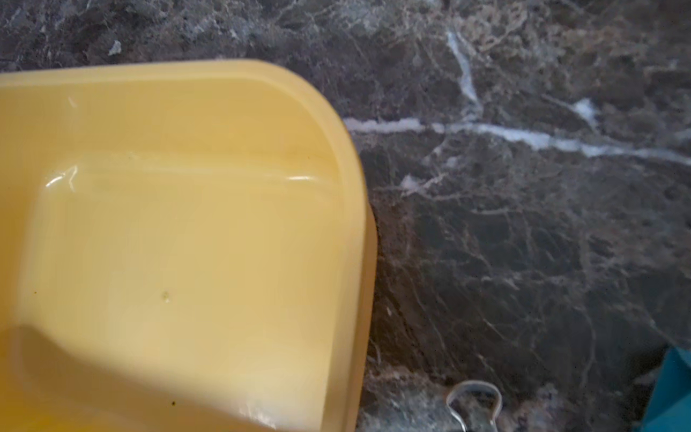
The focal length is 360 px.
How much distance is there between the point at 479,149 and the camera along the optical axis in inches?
6.07

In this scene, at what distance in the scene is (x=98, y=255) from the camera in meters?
0.206

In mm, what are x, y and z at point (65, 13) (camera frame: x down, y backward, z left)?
(-128, -259, 193)

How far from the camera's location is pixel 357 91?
0.581 feet

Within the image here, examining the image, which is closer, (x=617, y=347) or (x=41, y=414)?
(x=617, y=347)

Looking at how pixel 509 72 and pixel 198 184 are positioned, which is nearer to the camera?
pixel 509 72

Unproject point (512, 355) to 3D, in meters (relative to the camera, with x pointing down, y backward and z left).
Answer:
(0.050, -0.136, -0.064)

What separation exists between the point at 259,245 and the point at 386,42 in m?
0.108

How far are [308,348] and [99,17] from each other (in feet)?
0.799

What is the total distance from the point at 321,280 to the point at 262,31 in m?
0.130

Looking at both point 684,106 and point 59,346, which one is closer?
point 684,106

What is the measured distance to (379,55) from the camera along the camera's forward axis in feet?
0.581

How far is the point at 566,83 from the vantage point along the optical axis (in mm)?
148

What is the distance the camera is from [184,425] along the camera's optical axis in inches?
6.71

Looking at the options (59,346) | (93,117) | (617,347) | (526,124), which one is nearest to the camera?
(617,347)

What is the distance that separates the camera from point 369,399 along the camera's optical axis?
0.489ft

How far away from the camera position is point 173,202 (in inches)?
7.64

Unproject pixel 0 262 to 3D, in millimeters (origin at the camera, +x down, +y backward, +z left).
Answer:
(26, -206, 199)

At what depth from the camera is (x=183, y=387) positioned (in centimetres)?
17.4

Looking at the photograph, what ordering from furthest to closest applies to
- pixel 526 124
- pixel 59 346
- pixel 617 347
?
pixel 59 346
pixel 526 124
pixel 617 347

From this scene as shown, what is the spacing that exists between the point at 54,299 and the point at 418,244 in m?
0.216

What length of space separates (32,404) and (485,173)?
0.264 m

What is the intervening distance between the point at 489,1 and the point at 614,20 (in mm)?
48
